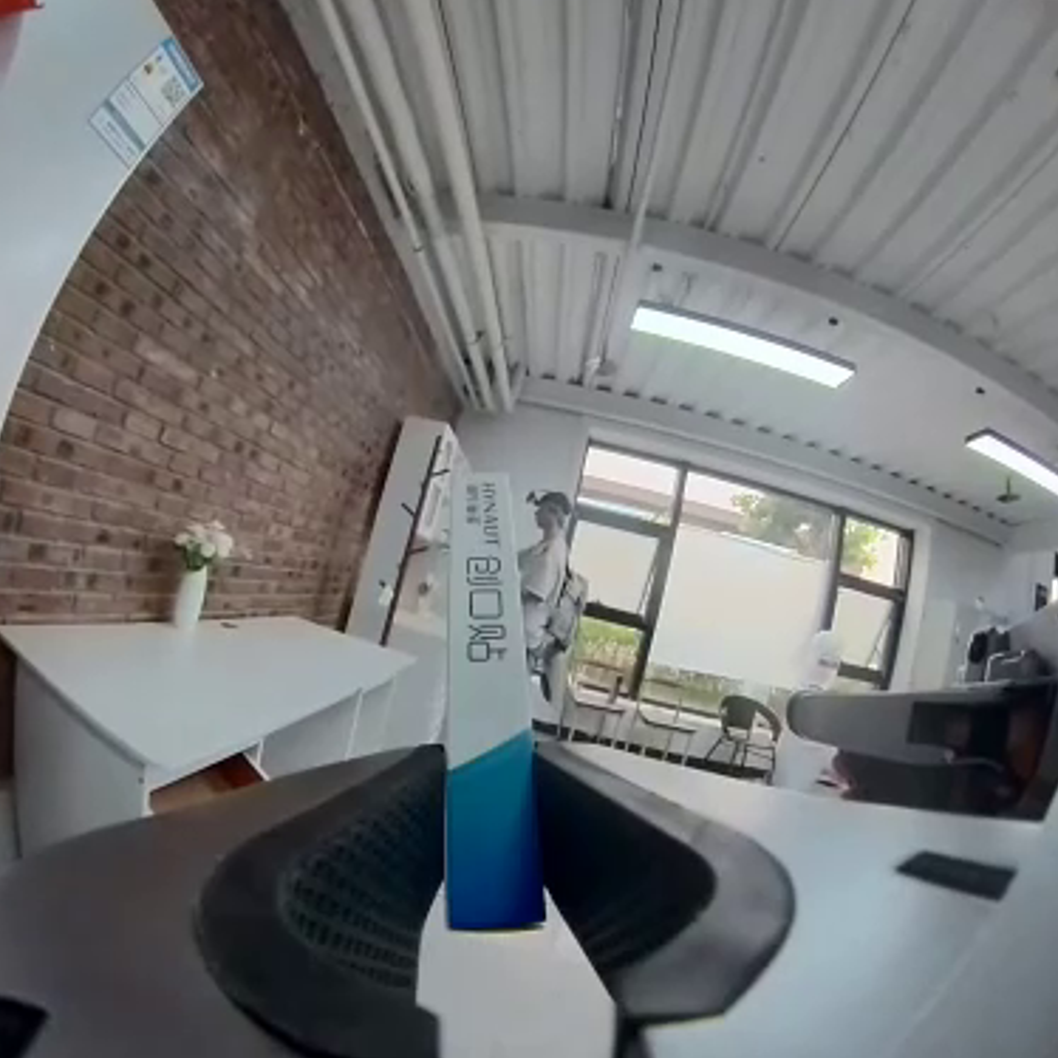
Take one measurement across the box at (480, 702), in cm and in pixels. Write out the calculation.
Actual size ≈ 2.0 cm
Endpoints: (449, 704), (528, 699)
Apparent size = √((528 - 449)² + (704 - 699)²) = 79 px
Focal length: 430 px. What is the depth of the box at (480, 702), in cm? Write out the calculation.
Depth = focal length · actual size / apparent size = 430 · 2.0 / 79 = 10.9 cm
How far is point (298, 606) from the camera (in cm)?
187.8
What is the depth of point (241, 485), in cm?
133.4
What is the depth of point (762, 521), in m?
3.66
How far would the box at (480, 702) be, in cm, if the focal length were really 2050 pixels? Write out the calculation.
Depth = focal length · actual size / apparent size = 2050 · 2.0 / 79 = 51.9 cm
